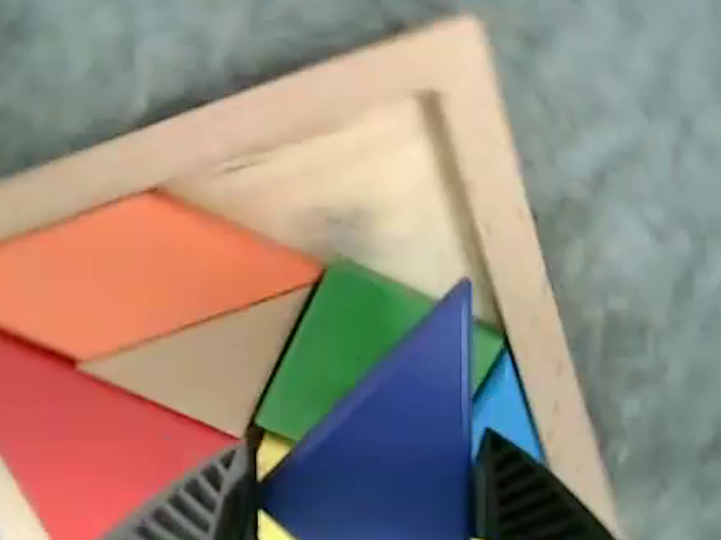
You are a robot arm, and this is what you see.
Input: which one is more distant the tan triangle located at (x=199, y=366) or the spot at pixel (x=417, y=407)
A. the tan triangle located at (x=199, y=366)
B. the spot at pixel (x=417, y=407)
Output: A
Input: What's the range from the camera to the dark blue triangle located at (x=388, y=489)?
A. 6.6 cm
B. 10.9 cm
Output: B
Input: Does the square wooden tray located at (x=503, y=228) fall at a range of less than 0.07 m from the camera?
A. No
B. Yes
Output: A
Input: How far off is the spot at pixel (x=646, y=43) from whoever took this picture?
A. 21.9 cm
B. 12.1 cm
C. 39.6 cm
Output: B
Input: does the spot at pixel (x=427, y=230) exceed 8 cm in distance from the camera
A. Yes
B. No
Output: A
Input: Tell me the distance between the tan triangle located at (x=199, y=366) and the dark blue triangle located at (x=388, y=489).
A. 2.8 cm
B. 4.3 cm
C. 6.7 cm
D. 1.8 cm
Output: B
